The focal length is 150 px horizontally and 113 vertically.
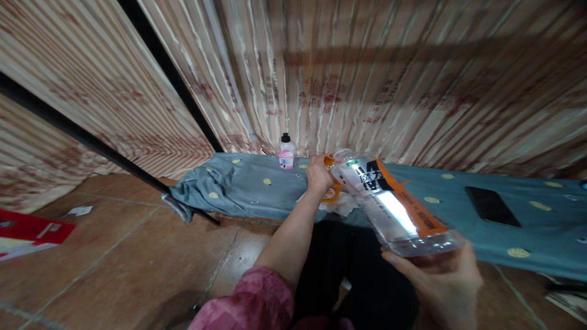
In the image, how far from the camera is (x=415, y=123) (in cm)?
75.5

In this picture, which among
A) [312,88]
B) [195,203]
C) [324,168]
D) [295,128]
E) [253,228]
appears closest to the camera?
[324,168]

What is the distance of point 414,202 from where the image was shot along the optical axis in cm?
18.5

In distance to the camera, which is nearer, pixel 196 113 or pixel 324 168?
pixel 324 168

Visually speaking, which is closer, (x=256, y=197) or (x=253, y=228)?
(x=256, y=197)

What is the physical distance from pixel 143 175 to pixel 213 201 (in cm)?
21.5

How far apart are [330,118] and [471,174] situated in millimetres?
680

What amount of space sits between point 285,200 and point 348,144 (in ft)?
2.18

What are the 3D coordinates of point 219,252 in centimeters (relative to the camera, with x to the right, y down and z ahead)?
(-35.1, 56.0, 74.1)

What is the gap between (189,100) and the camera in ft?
1.70

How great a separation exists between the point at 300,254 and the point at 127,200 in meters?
1.49

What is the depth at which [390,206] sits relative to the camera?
0.615 ft

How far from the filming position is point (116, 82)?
93.3 centimetres

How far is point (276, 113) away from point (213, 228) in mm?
985

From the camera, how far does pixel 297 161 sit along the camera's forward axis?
0.61m

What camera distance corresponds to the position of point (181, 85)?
48.2 cm

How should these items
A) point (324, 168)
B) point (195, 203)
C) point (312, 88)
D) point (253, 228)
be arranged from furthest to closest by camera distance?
1. point (253, 228)
2. point (312, 88)
3. point (195, 203)
4. point (324, 168)

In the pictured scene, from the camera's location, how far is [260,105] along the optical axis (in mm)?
866

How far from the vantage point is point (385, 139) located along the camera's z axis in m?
0.89

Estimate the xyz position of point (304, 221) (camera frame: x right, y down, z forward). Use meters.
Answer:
(0.030, 0.132, 0.275)

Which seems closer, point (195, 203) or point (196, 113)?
point (195, 203)

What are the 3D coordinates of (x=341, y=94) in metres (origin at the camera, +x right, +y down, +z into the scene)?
(0.259, -0.486, 0.723)

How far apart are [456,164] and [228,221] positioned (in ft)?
4.92
